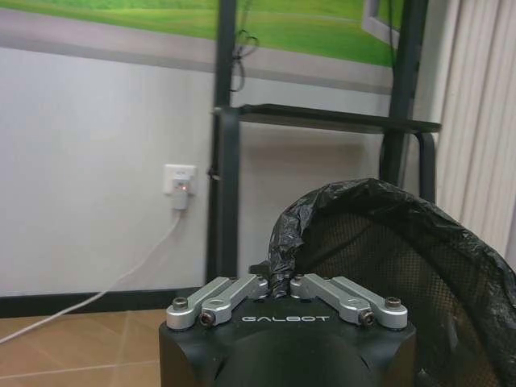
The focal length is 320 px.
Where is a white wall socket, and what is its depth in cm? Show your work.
Position in the image: (172, 171)
Edge pixels: (164, 179), (196, 179)
Apparent span = 196 - 164 = 32 px
Physical span ≈ 8.9 cm
Distance = focal length · physical span / apparent span = 320 · 8.9 / 32 = 89.0 cm
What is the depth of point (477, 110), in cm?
94.3
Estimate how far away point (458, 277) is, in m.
0.264
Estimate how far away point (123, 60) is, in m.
0.814
